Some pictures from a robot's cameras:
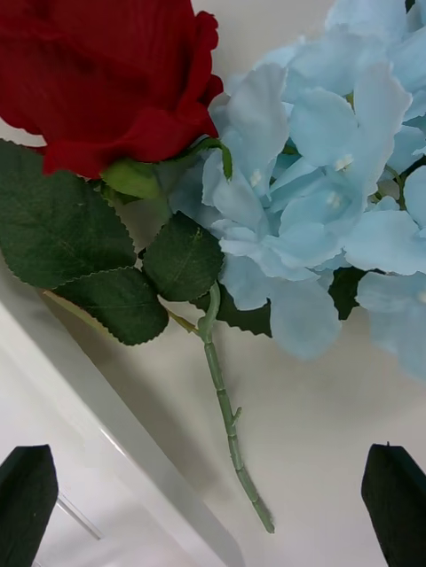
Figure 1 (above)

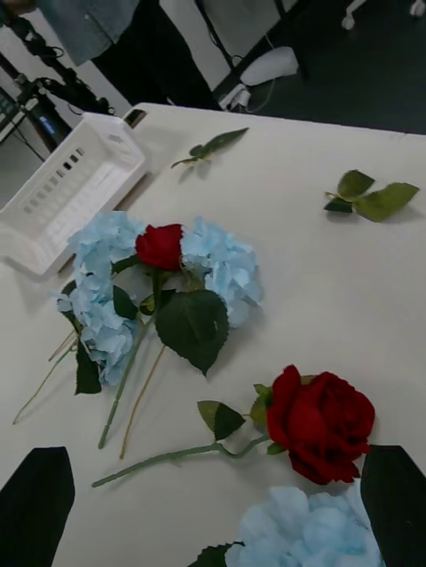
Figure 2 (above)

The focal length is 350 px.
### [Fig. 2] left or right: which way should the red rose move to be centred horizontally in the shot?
Left

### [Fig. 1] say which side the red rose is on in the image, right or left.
Left

